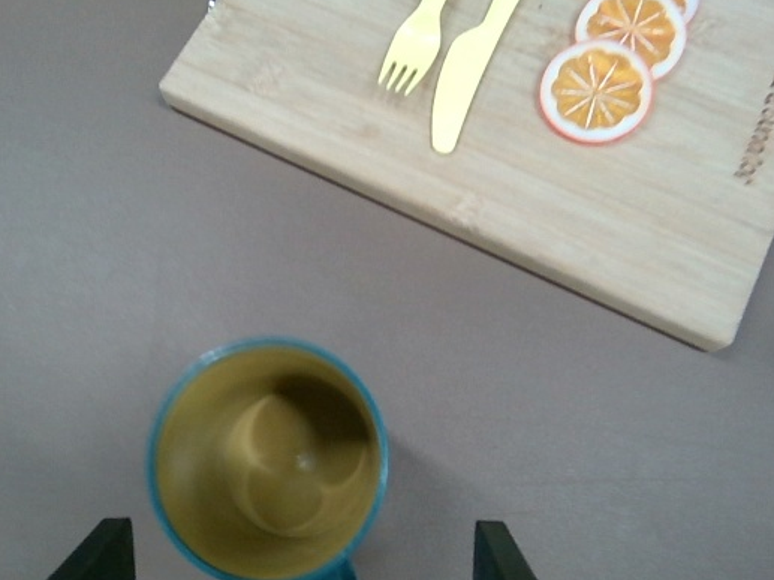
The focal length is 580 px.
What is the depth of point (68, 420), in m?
0.298
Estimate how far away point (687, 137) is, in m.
0.302
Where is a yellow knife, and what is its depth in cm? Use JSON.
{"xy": [466, 59], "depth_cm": 31.5}
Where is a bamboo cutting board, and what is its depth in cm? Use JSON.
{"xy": [656, 222], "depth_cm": 29.2}
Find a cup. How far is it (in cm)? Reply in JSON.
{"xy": [270, 441], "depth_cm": 28.7}
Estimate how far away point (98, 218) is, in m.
0.325
